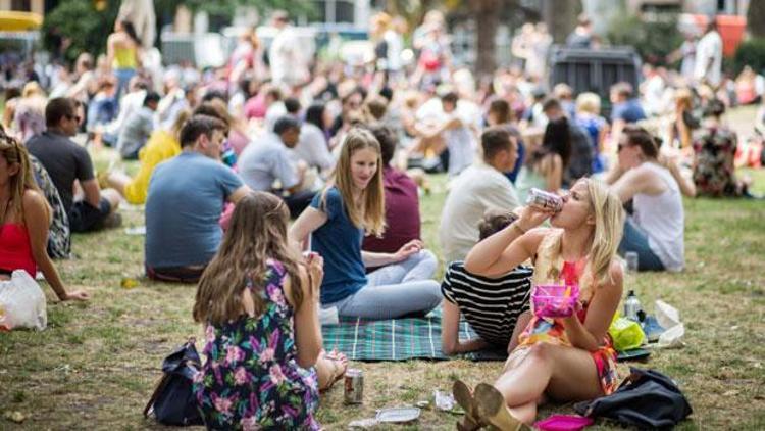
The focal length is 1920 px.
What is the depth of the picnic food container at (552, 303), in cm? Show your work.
Edge pixels: (531, 300), (578, 300)
True size ≈ 21.0 cm
Size in the image = 578 - 531 = 47 px
Distance from the camera = focal length · true size / size in the image = 1920 · 21.0 / 47 = 857.9 cm
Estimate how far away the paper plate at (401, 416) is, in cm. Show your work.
Edge pixels: (375, 415), (420, 415)
True size ≈ 21.0 cm
Size in the image = 420 - 375 = 45 px
Distance from the camera = focal length · true size / size in the image = 1920 · 21.0 / 45 = 896.0 cm
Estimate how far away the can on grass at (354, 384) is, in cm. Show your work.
Edge pixels: (353, 368), (353, 404)
True size ≈ 17.5 cm
Size in the image = 404 - 368 = 36 px
Distance from the camera = focal length · true size / size in the image = 1920 · 17.5 / 36 = 933.3 cm
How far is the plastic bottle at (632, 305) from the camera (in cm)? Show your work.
Edge pixels: (632, 289), (632, 320)
True size ≈ 19.1 cm
Size in the image = 320 - 289 = 31 px
Distance from the camera = focal length · true size / size in the image = 1920 · 19.1 / 31 = 1183.0 cm
